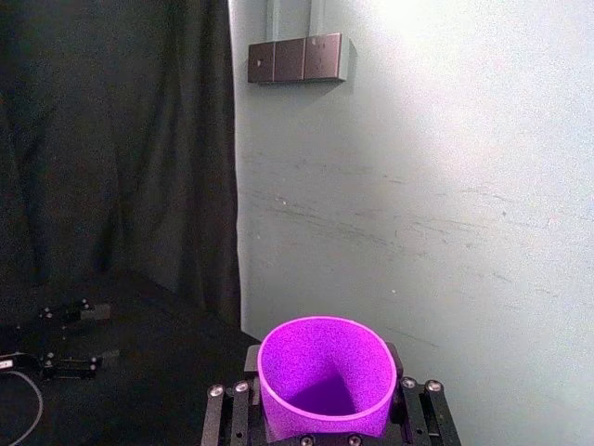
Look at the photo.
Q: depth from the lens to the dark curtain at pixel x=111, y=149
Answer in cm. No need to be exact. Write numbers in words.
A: Eighty-four centimetres
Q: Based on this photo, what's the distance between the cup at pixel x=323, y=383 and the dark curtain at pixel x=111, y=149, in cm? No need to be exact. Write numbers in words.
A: Eighty-five centimetres
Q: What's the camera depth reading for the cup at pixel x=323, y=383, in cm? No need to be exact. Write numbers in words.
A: Sixteen centimetres
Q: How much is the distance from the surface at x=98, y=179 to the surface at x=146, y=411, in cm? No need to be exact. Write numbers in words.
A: Fifty-six centimetres
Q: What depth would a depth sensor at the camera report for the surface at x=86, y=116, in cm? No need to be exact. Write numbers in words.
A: Seventy-nine centimetres
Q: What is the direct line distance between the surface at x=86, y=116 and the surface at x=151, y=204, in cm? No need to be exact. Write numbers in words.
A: Twenty-four centimetres
